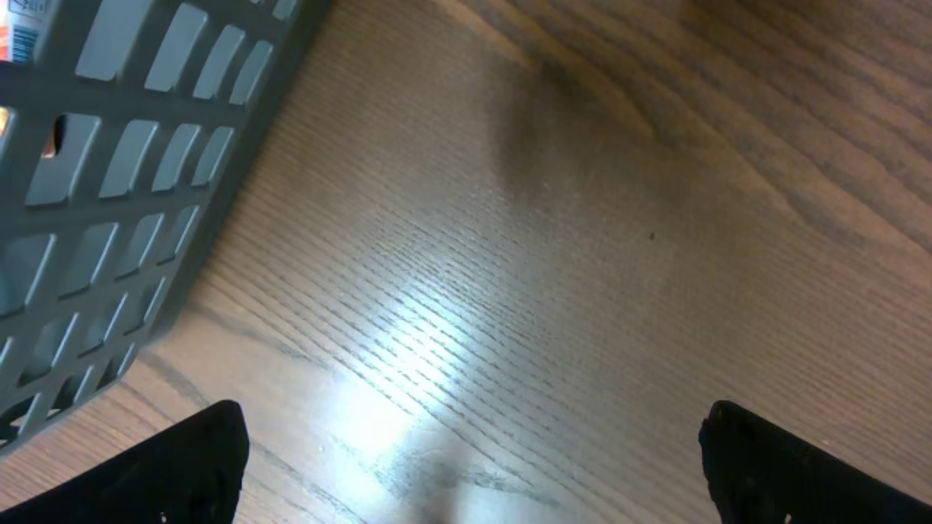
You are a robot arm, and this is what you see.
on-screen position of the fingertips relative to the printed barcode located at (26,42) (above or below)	below
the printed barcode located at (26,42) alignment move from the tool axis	0.093 m left, 0.070 m up
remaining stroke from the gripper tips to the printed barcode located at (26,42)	0.039 m
